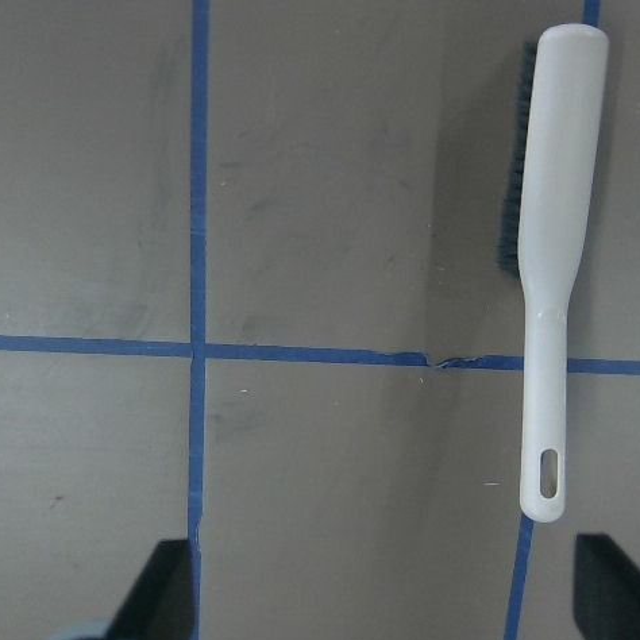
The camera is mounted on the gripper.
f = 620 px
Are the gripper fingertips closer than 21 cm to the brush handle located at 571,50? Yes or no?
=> No.
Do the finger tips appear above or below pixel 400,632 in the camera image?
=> Above.
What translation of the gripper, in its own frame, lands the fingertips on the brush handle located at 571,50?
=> Right 11.5 cm; up 18.8 cm; forward 19.1 cm.
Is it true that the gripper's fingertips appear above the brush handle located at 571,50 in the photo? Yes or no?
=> No.
